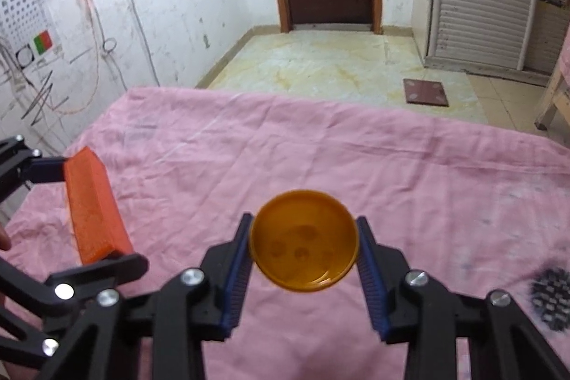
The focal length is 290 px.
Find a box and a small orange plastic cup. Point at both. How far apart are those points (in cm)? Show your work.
Box: pixel (95, 210), depth ≈ 12.1 cm
Small orange plastic cup: pixel (303, 240), depth ≈ 10.8 cm
Offset across the image ≈ 11.0 cm
Depth offset = 12.1 - 10.8 = 1.3 cm
Total distance = √(offset across the image² + depth offset²) = √(11.0² + 1.3²) = 11.1 cm
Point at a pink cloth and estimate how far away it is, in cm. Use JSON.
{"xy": [391, 165], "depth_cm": 21.6}
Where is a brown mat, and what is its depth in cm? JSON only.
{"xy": [424, 93], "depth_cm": 160.0}
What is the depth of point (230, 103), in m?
0.295
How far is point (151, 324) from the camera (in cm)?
6.2
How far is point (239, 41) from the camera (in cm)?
228.2
